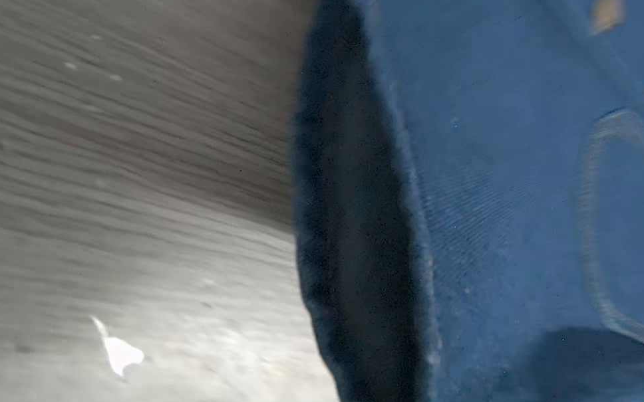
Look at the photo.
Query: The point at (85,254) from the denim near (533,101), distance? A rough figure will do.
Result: 17cm
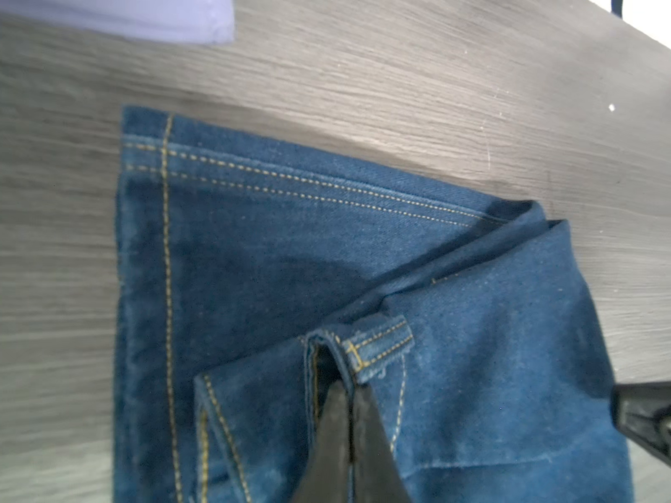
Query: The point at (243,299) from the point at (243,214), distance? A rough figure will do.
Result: 3cm
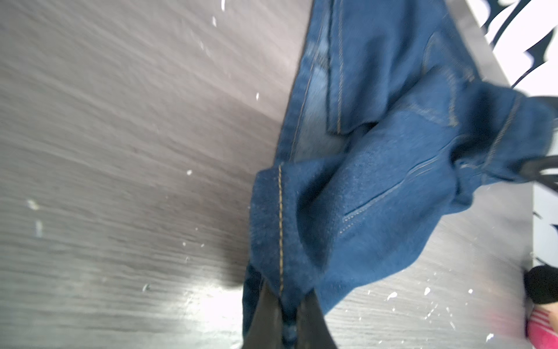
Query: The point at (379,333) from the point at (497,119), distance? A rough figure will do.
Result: 26cm
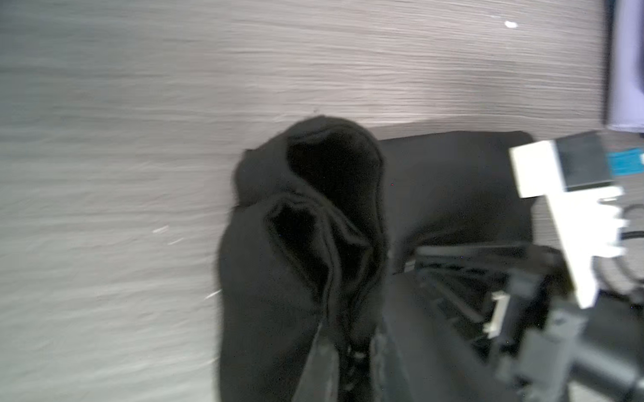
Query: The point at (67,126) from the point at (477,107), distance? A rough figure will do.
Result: 33cm
